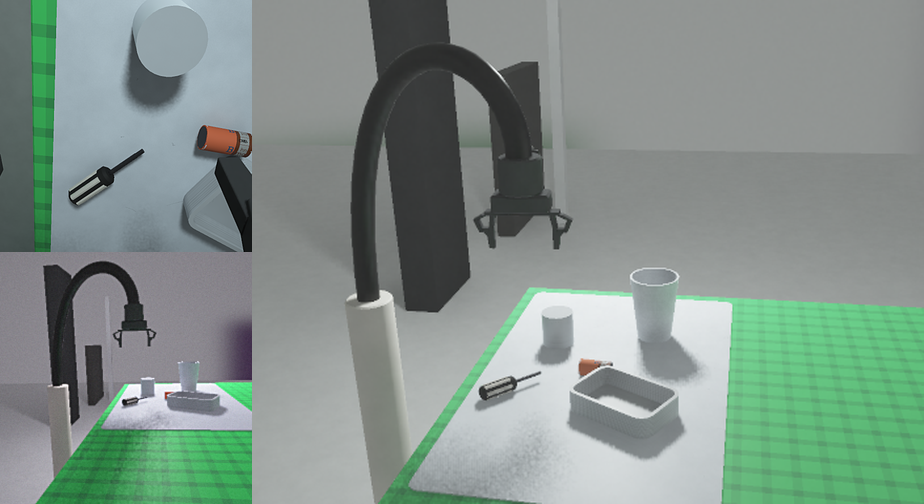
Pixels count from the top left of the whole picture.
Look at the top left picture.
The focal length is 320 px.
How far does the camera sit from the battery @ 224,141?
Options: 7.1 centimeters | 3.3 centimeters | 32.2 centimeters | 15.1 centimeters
32.2 centimeters
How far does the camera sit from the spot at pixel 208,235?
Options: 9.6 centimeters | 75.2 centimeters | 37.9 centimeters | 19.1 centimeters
37.9 centimeters
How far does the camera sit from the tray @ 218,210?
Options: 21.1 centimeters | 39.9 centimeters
39.9 centimeters
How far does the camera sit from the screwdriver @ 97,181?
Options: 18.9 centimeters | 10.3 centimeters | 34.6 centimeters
34.6 centimeters
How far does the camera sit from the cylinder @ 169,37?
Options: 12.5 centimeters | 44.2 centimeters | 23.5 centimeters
23.5 centimeters
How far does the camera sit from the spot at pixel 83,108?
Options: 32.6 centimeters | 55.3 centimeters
32.6 centimeters
